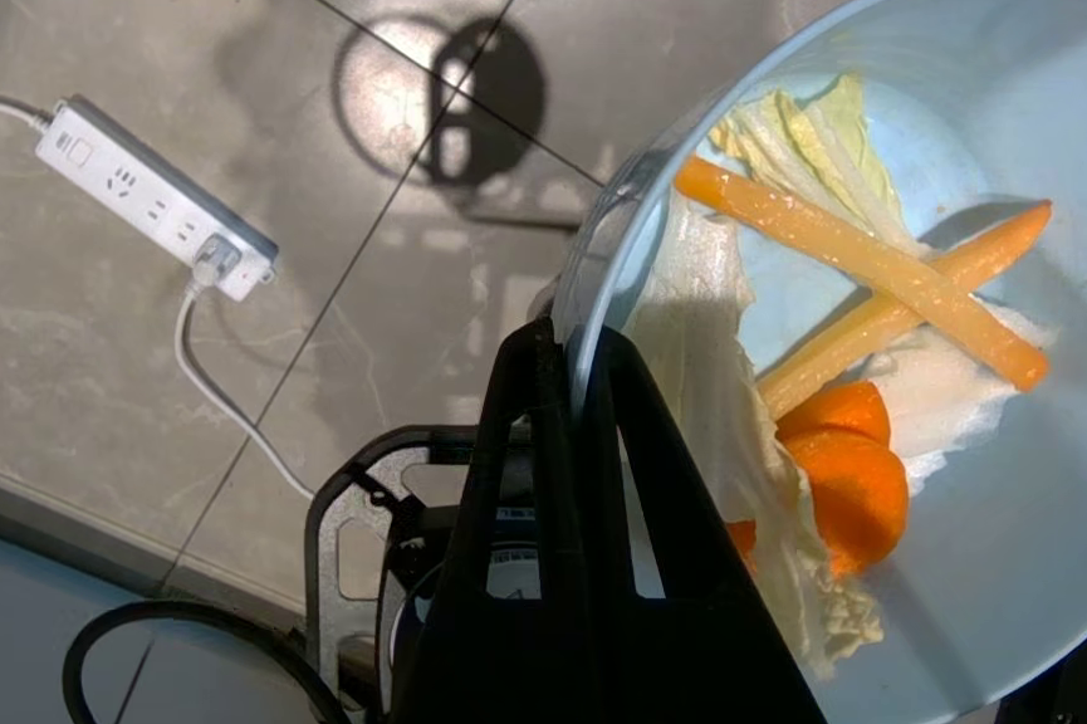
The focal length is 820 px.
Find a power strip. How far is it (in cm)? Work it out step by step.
Position in the image: (89, 150)
Opposite edges: (137, 228), (178, 171)
Span in pixels = sqrt((178 - 137)**2 + (228 - 171)**2) = 70 px
Physical span ~ 6.2 cm
Distance = focal length * physical span / span in pixels = 820 * 6.2 / 70 = 72.6 cm
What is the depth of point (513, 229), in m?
0.768
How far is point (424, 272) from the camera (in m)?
0.785
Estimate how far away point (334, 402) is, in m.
0.851
